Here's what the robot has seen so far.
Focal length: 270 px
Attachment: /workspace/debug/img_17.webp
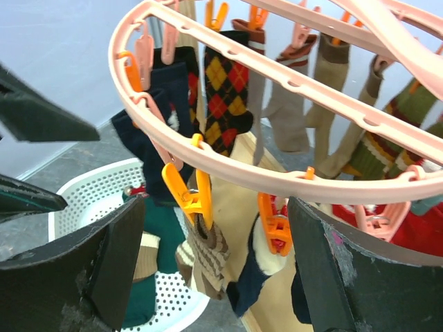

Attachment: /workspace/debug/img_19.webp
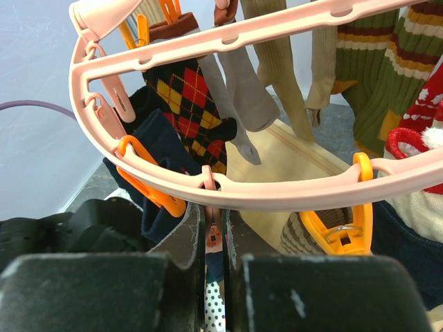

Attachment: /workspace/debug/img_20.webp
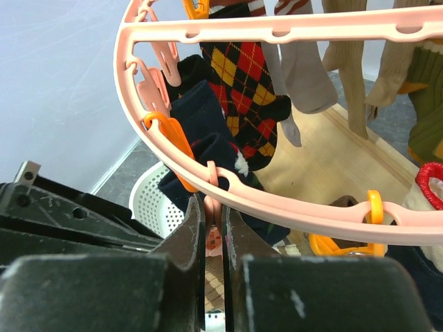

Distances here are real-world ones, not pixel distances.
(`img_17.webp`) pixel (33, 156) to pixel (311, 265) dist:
0.83 m.
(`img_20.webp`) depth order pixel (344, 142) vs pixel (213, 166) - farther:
Pixel (344, 142).
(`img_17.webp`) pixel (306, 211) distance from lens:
0.12 m.
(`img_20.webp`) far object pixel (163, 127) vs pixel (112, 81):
Pixel (112, 81).
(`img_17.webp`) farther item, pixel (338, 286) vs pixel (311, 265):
Pixel (311, 265).
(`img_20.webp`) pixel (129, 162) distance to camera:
0.75 m.
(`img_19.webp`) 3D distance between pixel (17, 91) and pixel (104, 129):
0.61 m.
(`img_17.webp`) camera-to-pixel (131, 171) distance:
0.60 m.
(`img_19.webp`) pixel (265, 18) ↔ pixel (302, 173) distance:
0.42 m.
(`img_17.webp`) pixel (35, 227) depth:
0.59 m.
